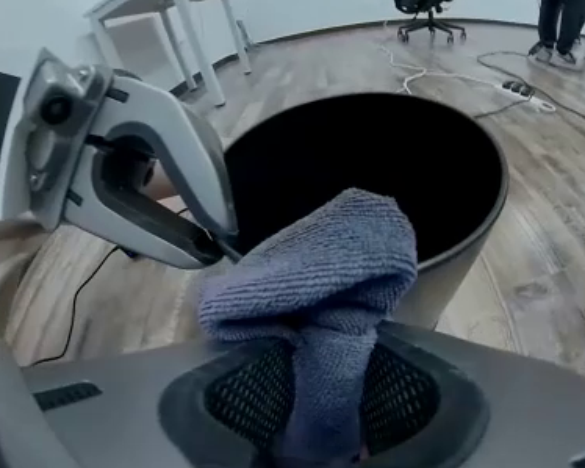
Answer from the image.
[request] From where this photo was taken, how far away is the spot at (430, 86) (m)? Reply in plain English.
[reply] 0.75m.
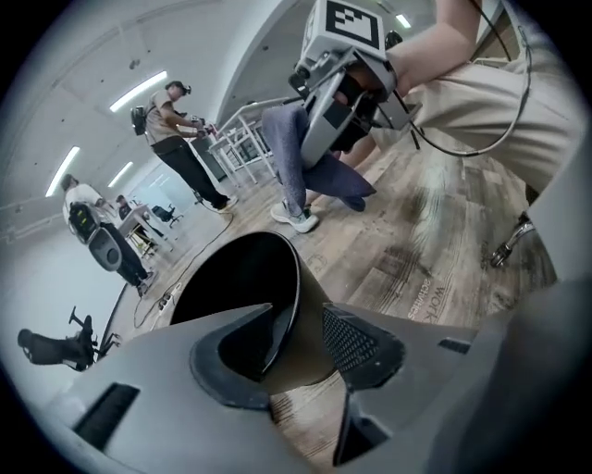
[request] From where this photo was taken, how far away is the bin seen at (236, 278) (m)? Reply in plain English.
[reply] 0.19m.
